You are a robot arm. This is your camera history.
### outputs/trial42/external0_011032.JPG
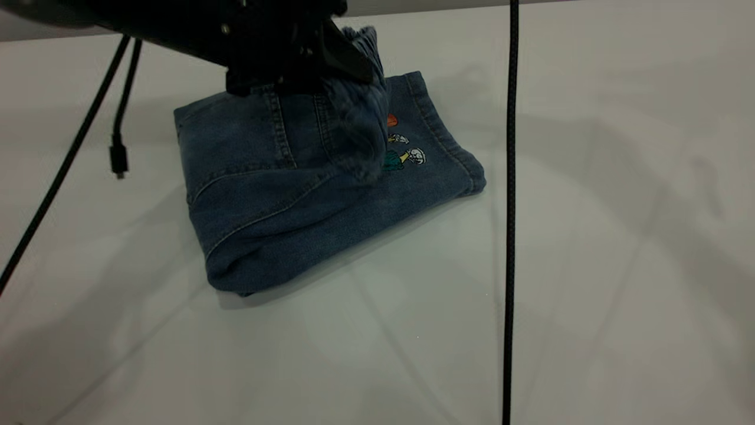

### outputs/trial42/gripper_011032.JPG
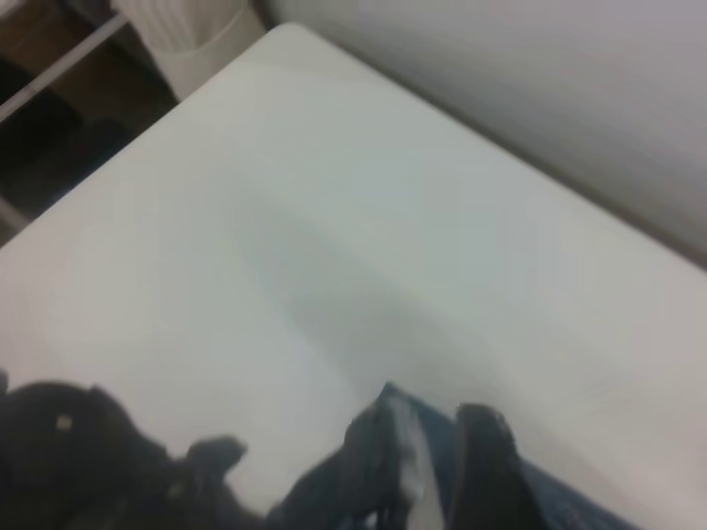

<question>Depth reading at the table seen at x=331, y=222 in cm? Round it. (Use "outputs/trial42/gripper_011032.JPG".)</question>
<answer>62 cm</answer>
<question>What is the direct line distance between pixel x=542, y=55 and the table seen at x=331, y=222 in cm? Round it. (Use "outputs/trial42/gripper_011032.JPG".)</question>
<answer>23 cm</answer>
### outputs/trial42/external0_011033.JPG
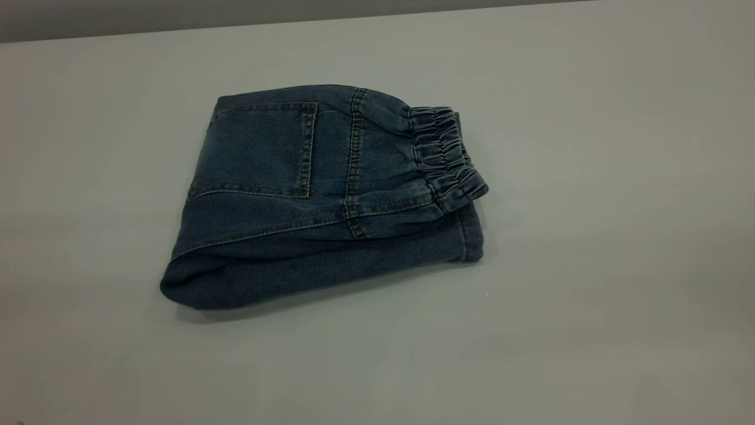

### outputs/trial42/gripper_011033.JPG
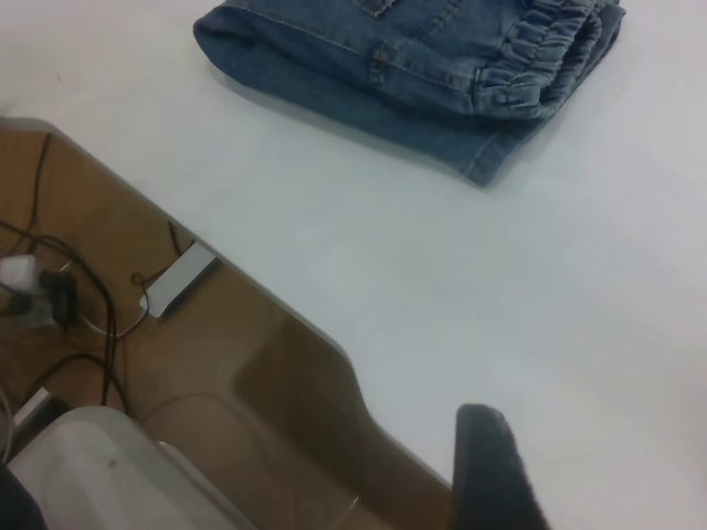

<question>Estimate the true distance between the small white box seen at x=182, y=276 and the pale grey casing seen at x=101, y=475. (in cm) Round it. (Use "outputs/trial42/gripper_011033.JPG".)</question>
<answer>86 cm</answer>
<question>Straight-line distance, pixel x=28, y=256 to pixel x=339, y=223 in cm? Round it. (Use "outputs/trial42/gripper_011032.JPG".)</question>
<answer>35 cm</answer>
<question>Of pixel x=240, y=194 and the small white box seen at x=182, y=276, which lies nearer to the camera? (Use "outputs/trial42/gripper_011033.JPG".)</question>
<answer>pixel x=240, y=194</answer>
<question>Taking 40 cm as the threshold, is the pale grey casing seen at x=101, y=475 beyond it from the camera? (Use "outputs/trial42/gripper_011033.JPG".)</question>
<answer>yep</answer>
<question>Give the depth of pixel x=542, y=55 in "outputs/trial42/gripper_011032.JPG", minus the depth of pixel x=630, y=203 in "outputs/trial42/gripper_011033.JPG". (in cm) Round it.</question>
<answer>9 cm</answer>
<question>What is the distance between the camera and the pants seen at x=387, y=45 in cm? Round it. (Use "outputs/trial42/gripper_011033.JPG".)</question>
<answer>47 cm</answer>
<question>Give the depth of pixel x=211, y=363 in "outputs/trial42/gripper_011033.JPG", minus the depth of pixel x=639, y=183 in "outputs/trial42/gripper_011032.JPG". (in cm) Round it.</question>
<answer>92 cm</answer>
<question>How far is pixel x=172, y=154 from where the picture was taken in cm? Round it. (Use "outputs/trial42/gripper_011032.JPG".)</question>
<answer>74 cm</answer>
